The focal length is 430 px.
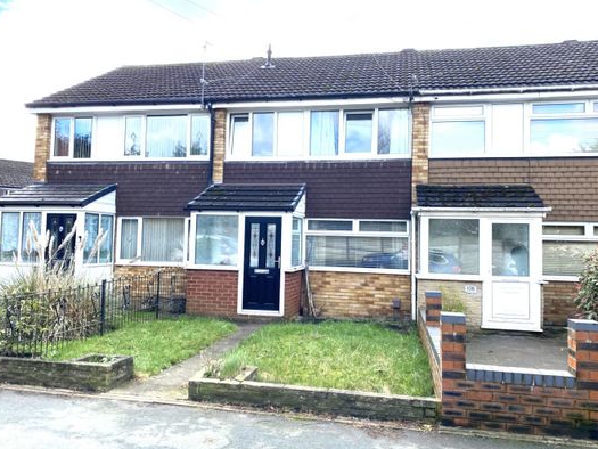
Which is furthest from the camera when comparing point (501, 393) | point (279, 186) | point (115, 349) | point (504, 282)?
point (279, 186)

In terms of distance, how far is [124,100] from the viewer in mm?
11350

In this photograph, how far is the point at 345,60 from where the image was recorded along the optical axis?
13.4 metres

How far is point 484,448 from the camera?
375 centimetres

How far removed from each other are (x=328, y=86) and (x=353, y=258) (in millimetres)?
4389

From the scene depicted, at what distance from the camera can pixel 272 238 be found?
380 inches

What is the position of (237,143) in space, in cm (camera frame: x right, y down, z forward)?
(-157, -208, 1109)

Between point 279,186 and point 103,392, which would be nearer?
point 103,392

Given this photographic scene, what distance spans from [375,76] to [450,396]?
29.5 feet

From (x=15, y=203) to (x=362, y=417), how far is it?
33.9 ft

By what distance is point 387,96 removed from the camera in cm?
998

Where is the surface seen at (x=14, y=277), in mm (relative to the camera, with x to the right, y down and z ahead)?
(-4608, 856, 7074)

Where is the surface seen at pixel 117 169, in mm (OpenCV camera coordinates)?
(-4810, -1470, 11566)

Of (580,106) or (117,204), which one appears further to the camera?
(117,204)

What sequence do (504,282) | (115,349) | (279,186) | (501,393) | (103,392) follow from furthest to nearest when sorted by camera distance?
(279,186), (504,282), (115,349), (103,392), (501,393)

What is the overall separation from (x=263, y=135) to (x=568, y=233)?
7270 millimetres

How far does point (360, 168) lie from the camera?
403 inches

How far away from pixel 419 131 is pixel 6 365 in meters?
8.69

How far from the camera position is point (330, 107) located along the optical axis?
10521 millimetres

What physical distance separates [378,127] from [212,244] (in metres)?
4.77

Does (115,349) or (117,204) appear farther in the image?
(117,204)

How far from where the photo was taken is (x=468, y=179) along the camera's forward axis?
9.66 metres

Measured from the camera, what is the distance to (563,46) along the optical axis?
11925 millimetres
